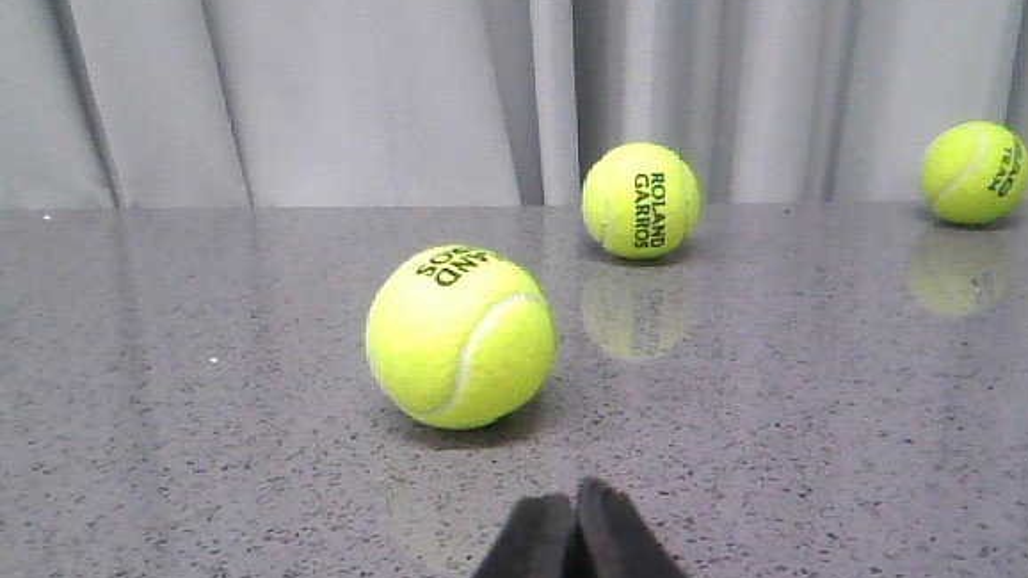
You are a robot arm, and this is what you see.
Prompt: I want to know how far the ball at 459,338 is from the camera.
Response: Close to 29.6 cm.

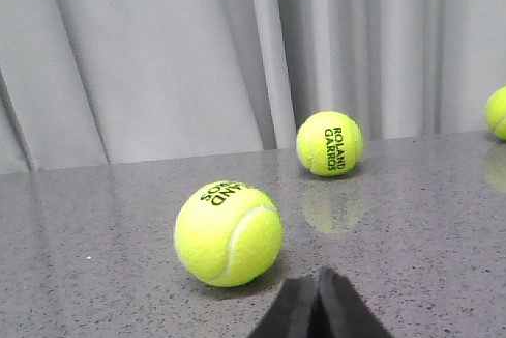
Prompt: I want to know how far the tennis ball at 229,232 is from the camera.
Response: Close to 30.3 cm.

